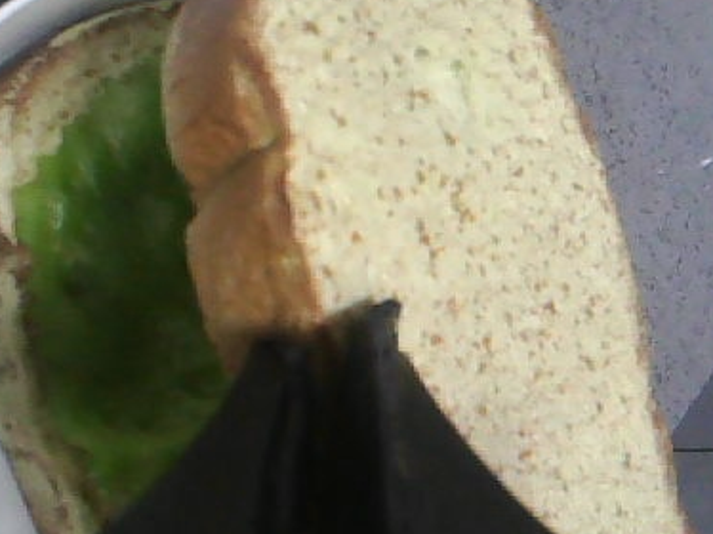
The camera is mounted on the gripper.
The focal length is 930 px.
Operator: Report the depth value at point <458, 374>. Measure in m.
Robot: 0.151
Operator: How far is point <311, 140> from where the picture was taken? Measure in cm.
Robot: 12.9
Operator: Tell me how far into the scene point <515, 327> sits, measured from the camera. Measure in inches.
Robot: 6.6
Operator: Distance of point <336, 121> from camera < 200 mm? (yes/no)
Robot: yes
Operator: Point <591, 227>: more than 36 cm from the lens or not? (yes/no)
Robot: no
